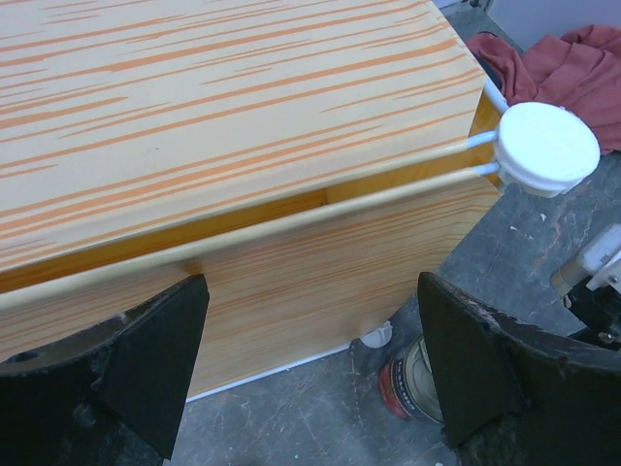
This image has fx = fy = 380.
Ranking the spot at pixel (148, 357) and the spot at pixel (593, 129) by distance from the camera, which comes out farther?
Answer:
The spot at pixel (593, 129)
Estimate, in the real 3D scene, the distance from the spot at pixel (395, 164) to the spot at pixel (593, 129).
Answer:
~527 mm
Can you tell how far the spot at pixel (221, 387) is from the camera?
Answer:
~377 mm
